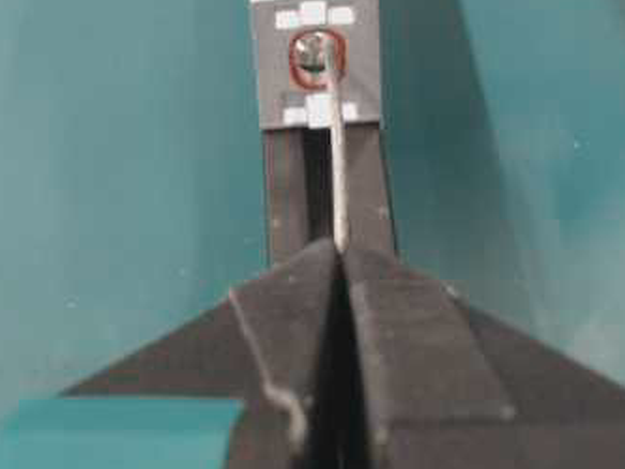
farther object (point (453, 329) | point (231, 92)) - point (231, 92)
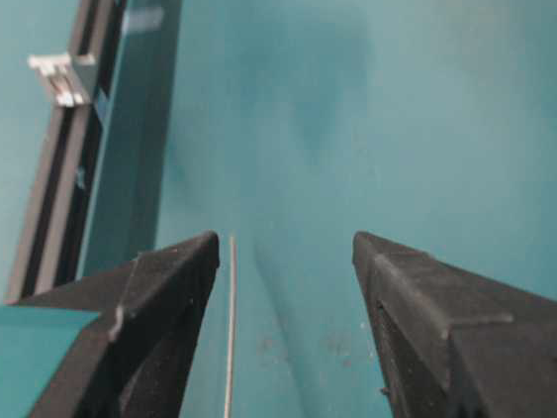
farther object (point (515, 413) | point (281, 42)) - point (281, 42)
